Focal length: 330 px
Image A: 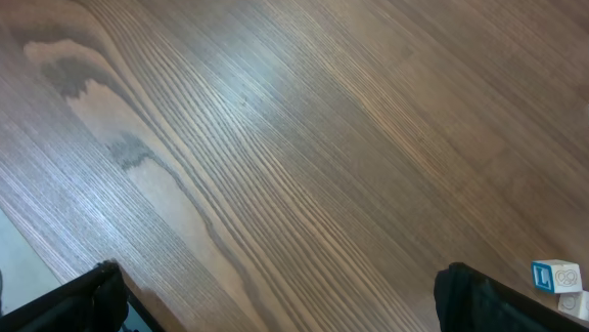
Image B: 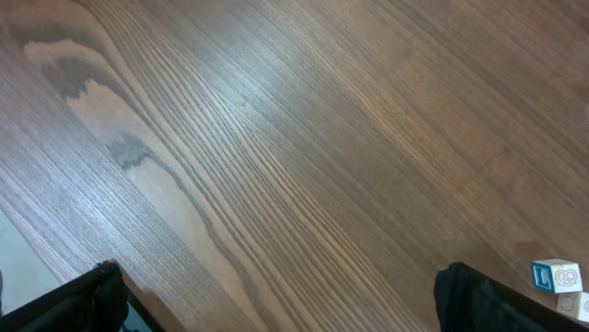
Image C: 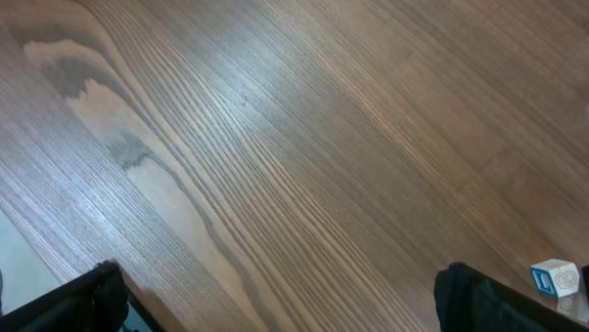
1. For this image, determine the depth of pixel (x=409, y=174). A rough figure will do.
I'd say 16 inches.
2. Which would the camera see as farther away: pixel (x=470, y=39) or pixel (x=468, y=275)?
Pixel (x=470, y=39), I'd say.
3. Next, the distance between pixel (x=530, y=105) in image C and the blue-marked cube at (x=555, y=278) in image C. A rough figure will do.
Close to 8 inches.
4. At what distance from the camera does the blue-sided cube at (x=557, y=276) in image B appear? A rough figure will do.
Around 14 inches.
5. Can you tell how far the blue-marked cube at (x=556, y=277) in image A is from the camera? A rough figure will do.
Somewhere near 14 inches.
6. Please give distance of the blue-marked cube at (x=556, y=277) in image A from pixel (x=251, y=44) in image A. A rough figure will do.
~17 inches
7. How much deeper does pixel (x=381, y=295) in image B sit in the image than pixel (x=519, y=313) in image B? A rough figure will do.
By about 13 inches.
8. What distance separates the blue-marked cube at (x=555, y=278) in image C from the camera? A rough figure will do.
Depth: 14 inches.
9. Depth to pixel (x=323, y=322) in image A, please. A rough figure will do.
Looks like 15 inches.
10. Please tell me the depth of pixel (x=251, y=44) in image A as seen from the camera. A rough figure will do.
It's roughly 17 inches from the lens.
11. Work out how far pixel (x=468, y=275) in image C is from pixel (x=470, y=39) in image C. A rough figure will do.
About 17 inches.
